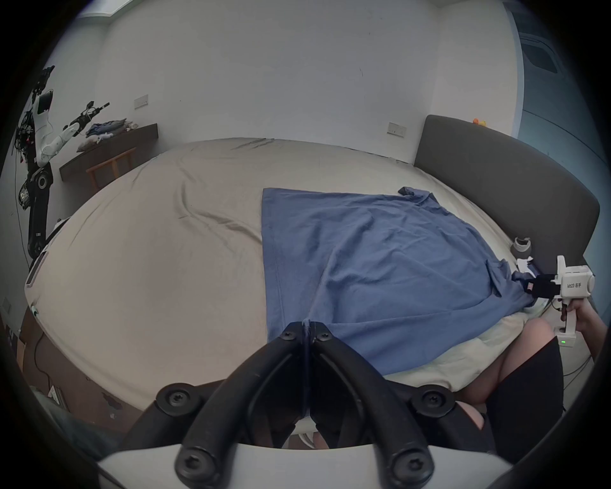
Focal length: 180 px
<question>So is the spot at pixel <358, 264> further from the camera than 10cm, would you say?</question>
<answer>yes</answer>
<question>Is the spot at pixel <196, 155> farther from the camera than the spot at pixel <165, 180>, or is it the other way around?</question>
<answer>the spot at pixel <196, 155></answer>
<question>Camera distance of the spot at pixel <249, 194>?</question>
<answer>about 44.2cm</answer>
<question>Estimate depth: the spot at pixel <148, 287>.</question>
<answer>about 19.9cm</answer>
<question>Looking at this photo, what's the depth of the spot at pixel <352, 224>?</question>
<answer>about 37.9cm</answer>
